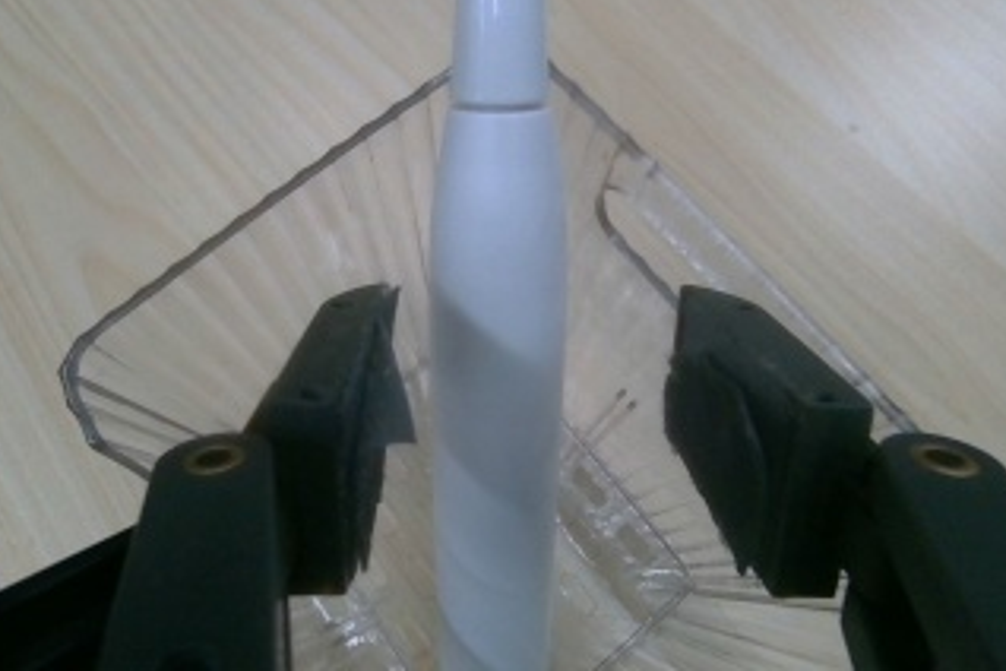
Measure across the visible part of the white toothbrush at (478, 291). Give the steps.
Real size ≈ 2.0 cm
Endpoints: (431, 291), (564, 291)
Size in the image = 564 - 431 = 133 px
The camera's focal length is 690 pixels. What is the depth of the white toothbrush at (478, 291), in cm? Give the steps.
Depth = focal length * real size / size in the image = 690 * 2.0 / 133 = 10.4 cm
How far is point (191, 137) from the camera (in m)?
0.245
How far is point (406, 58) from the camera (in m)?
0.260
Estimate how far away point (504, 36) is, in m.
0.083
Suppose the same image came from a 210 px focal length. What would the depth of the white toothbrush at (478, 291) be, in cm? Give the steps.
Depth = focal length * real size / size in the image = 210 * 2.0 / 133 = 3.2 cm
